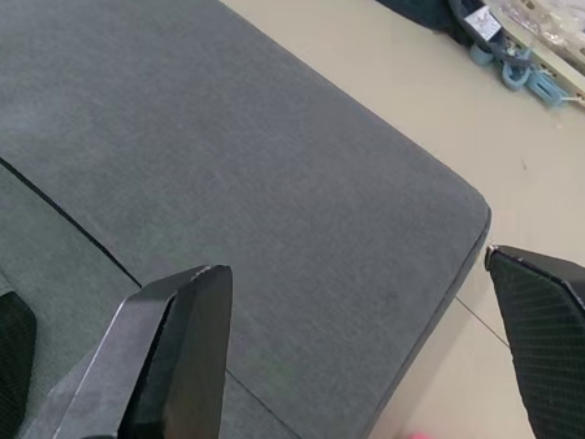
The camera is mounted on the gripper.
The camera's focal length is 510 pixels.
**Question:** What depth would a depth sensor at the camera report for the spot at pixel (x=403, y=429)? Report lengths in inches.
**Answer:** Roughly 10.3 in

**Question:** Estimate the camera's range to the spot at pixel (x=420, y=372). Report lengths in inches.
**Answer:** Roughly 11.0 in

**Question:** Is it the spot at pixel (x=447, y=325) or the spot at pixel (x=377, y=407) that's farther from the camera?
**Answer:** The spot at pixel (x=447, y=325)

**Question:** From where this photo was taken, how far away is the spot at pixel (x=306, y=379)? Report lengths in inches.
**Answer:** Roughly 9.3 in

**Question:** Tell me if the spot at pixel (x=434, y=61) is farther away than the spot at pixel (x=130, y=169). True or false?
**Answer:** True

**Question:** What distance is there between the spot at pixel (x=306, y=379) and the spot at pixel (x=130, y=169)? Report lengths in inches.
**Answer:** Roughly 5.3 in

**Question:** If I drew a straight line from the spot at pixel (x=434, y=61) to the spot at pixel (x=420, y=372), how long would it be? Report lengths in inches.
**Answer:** Roughly 11.7 in

